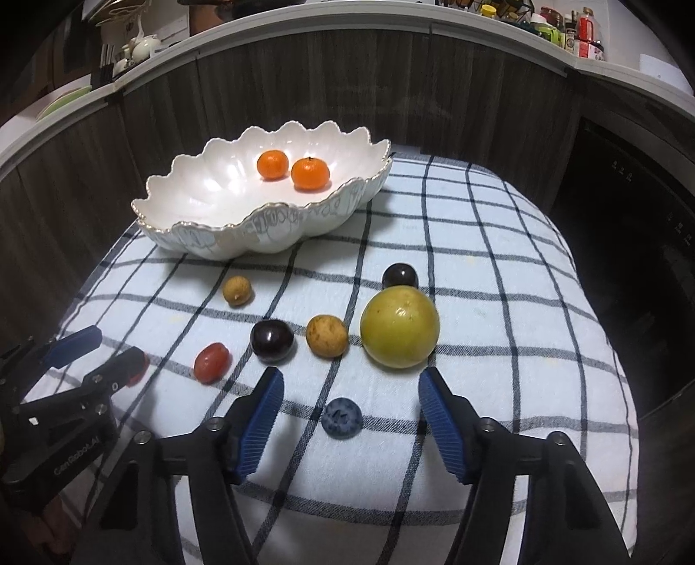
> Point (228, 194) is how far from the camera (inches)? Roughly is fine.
Approx. 12 in
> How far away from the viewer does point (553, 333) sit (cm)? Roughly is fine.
Approx. 16 cm
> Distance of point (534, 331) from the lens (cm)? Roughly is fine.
Approx. 17 cm
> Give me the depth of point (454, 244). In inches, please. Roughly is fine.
Approx. 9 in
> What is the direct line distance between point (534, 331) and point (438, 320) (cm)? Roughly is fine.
Approx. 9 cm
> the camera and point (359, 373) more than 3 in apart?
Yes
